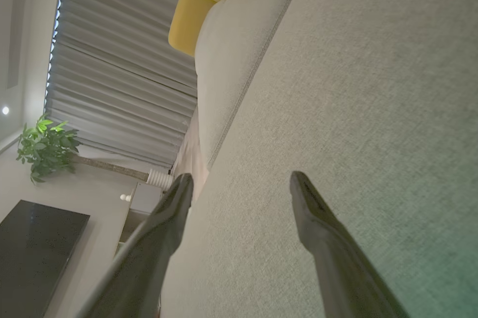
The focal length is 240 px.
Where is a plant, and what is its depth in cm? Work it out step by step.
Pixel: (44, 149)
Edges: (37, 119), (55, 172)
Apparent size = sqrt((55 - 37)^2 + (172 - 119)^2) = 56 px
Actual size: about 71.3 cm
Distance = focal length * actual size / apparent size = 240 * 71.3 / 56 = 305.6 cm
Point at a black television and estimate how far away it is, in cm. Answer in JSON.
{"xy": [16, 254], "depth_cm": 211.6}
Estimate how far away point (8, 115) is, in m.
3.21
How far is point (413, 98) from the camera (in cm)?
12.9
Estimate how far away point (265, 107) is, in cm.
28.9
